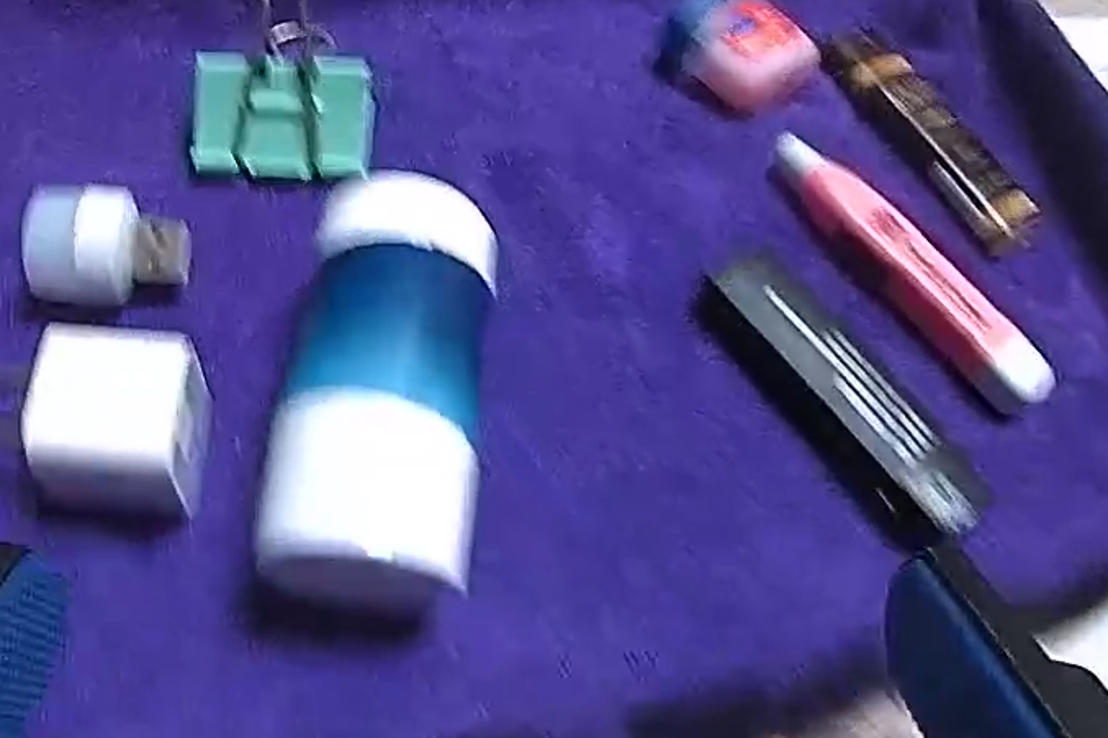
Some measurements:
(1) If the image were mistakenly rotated 180 degrees, which side of centre would the white charger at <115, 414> land on, left or right?
Solution: right
(2) Which direction would be a mistaken instruction for sliding from the white charger over to the green binder clip in this image, right or left?
Solution: left
(3) With x growing to the right, is centre_x minus the green binder clip's x greater than zero?
Solution: yes
(4) Where would the bottle at <370, 450> land, bottom or top, once the image is given a quarter-turn counterclockwise?
Solution: bottom
